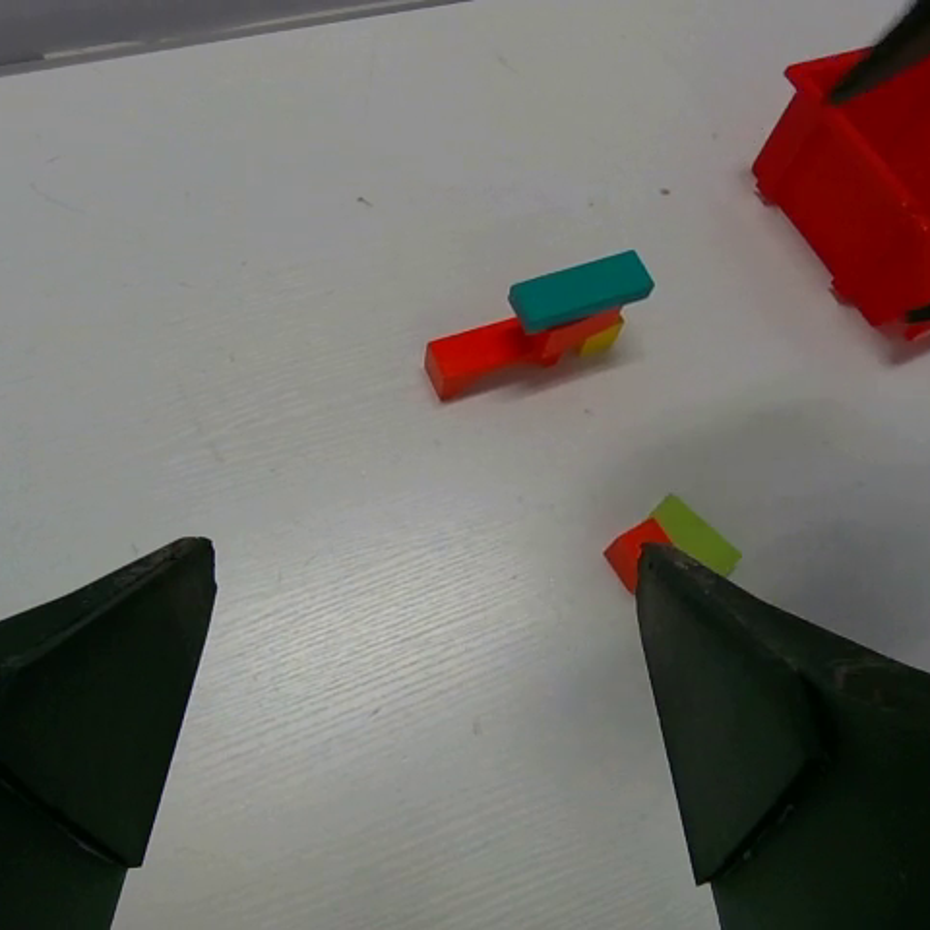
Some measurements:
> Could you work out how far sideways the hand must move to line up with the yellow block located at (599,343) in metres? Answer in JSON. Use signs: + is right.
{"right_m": 0.092}
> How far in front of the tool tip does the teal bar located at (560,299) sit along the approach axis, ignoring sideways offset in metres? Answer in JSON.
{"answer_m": 0.240}
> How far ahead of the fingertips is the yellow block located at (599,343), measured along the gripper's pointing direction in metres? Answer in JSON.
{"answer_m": 0.262}
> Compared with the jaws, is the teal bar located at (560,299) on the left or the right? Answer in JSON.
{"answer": "right"}
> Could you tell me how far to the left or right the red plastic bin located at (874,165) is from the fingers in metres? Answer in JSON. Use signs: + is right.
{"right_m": 0.251}
